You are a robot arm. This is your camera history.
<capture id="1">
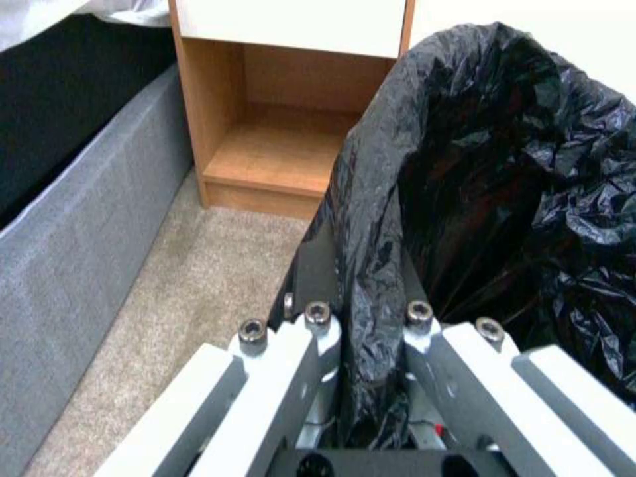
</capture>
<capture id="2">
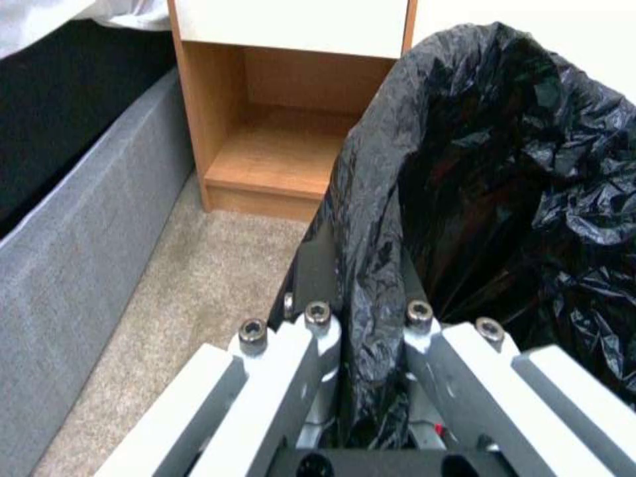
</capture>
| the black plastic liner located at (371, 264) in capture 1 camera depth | 10 centimetres |
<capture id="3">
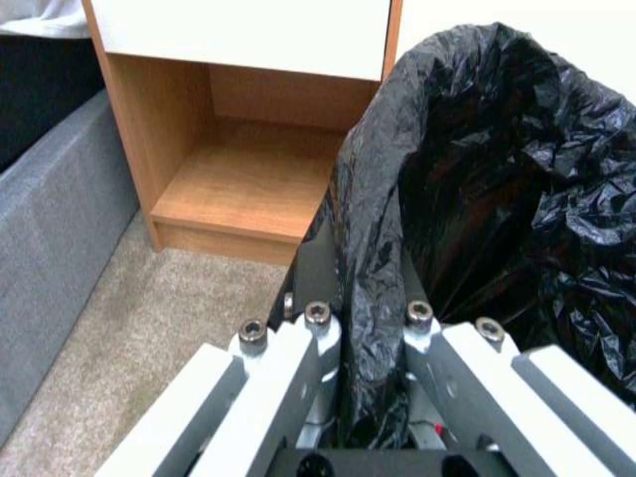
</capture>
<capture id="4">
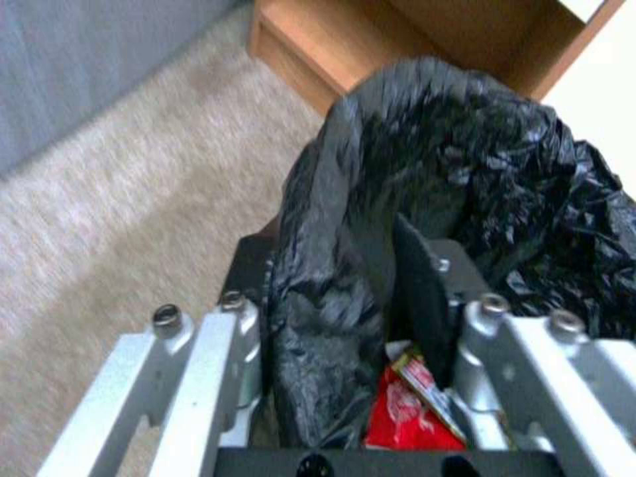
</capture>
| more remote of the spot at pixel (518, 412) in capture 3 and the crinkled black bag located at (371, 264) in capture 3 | the crinkled black bag located at (371, 264) in capture 3 |
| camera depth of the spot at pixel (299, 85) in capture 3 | 73 centimetres |
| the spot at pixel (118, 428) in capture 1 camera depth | 43 centimetres |
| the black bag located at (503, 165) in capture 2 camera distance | 19 centimetres |
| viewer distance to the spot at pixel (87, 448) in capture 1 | 42 centimetres |
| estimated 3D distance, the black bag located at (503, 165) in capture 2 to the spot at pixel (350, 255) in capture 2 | 14 centimetres |
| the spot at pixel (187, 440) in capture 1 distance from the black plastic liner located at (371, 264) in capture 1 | 6 centimetres |
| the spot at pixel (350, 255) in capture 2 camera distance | 10 centimetres |
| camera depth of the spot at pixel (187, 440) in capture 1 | 7 centimetres |
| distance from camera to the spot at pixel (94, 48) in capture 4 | 36 centimetres |
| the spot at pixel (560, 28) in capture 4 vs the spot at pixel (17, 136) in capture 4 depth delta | 8 centimetres |
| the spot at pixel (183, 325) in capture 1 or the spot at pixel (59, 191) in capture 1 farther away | the spot at pixel (183, 325) in capture 1 |
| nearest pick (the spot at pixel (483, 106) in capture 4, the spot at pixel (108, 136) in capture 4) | the spot at pixel (483, 106) in capture 4 |
